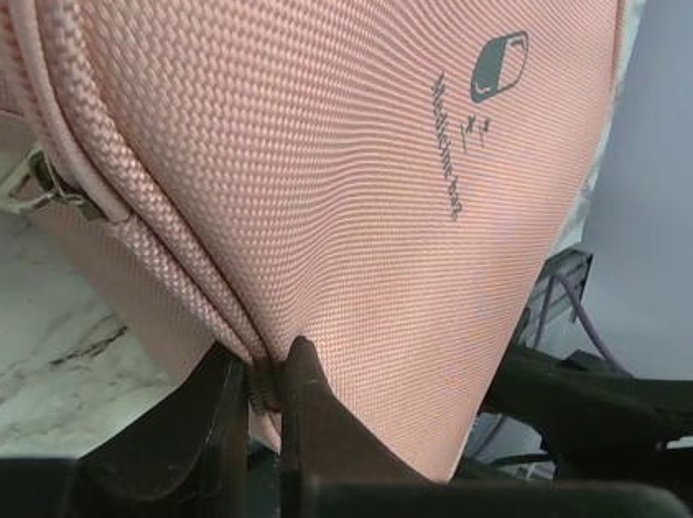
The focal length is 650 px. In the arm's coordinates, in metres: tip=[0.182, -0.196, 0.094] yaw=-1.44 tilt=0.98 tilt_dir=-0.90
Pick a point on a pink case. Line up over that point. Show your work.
Pink case: at (323, 91)
Spot straight below the gripper: (54, 268)
Offset right in the image ≈ 0.007 m
Offset up in the image ≈ 0.061 m
Image right, in the arm's axes = (cos(yaw), sin(yaw)) = (cos(-1.44), sin(-1.44)) = (0.130, -0.991)
Image up, in the arm's axes = (-sin(yaw), cos(yaw)) = (0.991, 0.130)
Move = offset right × image right + offset up × image up = 0.007 × (0.130, -0.991) + 0.061 × (0.991, 0.130) = (0.061, 0.001) m
Goal = tip + move = (0.182, -0.196) + (0.061, 0.001) = (0.243, -0.195) m
Length of the move = √(0.061² + 0.001²) = 0.061 m
Lined up to begin with (within 0.02 m)? 0.061 ≥ 0.02, so no
